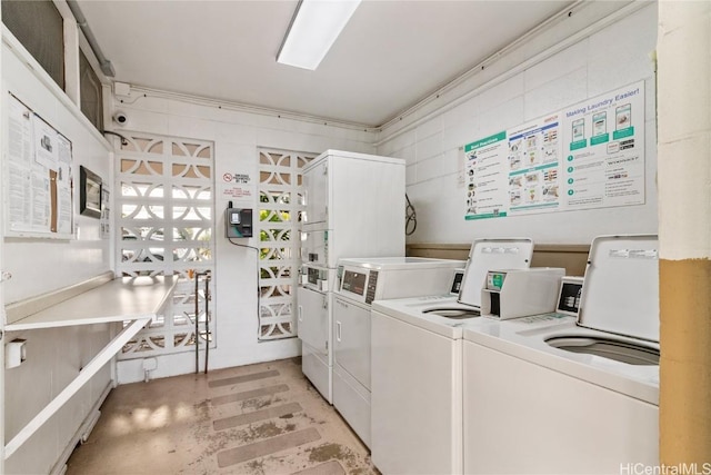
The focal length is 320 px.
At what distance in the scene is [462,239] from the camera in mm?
2773

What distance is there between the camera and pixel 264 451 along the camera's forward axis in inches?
81.6

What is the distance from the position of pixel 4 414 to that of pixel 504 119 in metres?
3.13

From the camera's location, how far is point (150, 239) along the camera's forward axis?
3146 mm

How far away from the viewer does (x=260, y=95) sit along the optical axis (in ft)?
10.6

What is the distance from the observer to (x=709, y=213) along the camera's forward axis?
1.90 feet

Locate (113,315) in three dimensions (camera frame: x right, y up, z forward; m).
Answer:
(-1.00, -0.32, 1.34)

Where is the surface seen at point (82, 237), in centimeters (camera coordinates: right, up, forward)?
(-182, 0, 215)

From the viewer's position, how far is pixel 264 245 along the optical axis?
140 inches

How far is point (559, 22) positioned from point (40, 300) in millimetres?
3227

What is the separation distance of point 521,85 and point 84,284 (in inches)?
128

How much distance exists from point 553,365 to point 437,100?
2673 millimetres

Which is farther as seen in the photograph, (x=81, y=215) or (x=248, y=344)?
(x=248, y=344)

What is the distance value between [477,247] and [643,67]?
50.6 inches

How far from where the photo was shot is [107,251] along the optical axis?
9.26 feet

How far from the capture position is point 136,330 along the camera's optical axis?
137 centimetres

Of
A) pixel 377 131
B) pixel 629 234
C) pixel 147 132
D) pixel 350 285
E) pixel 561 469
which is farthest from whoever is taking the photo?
pixel 377 131

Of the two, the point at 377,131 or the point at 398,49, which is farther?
the point at 377,131

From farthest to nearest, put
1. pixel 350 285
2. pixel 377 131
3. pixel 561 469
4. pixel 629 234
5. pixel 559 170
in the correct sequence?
pixel 377 131, pixel 350 285, pixel 559 170, pixel 629 234, pixel 561 469

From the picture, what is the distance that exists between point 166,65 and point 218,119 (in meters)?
0.72

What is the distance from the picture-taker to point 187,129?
3.23 metres

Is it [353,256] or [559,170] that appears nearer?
[559,170]

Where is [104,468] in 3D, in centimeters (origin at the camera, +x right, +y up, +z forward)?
(-148, -136, 190)
